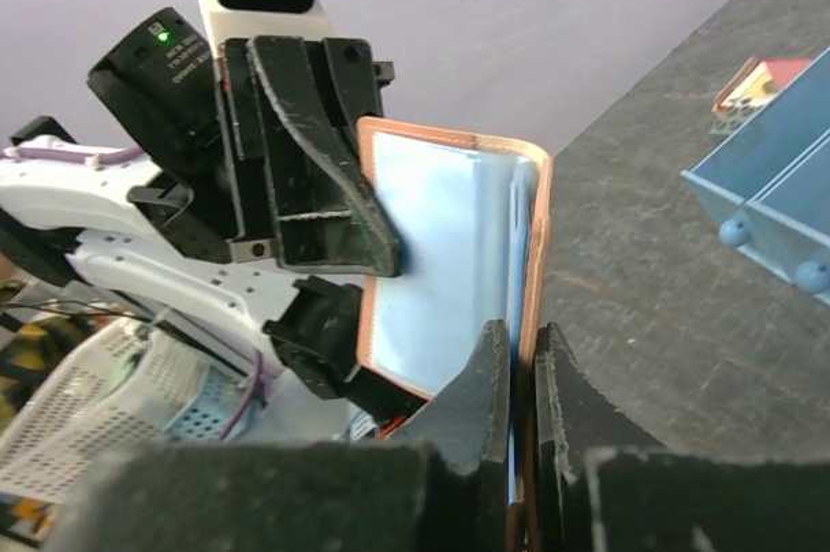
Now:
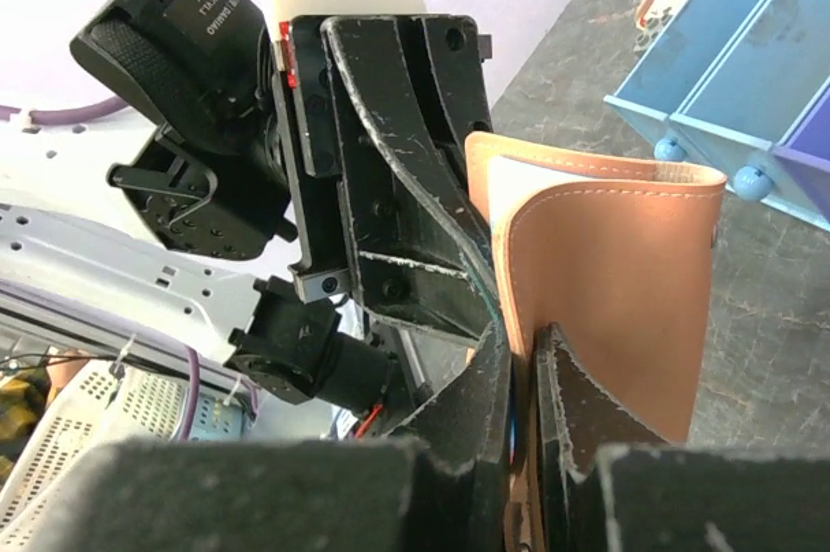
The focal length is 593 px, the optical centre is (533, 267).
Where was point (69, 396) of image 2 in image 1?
[89, 349]
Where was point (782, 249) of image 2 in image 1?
[829, 343]
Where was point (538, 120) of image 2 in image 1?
[600, 177]
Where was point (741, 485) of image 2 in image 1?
on the gripper
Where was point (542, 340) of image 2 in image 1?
on the gripper
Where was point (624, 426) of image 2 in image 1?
on the gripper
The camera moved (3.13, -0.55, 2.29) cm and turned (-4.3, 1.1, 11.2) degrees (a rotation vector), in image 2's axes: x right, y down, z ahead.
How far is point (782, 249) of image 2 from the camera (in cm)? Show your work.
Match in image 1: (829, 343)
Lens distortion: small
With the camera's turn undone = (829, 343) rotated by (4.3, -1.1, -11.2) degrees = (819, 241)
Disparity in x = 819 - 782 = 37 px
Pixels from centre = 819 - 533 = 286 px
Depth = (focal length * move right - pixels from centre * move ahead) / disparity = (593 * 3.13 - 286 * 2.29) / 37 = (1856.09 - 654.94) / 37 = 1201.15 / 37 = 32.5 cm
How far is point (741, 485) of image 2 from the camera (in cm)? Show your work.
Match in image 1: it moves with the camera, so can't triangulate
Depth by eye ~ 3.3 cm
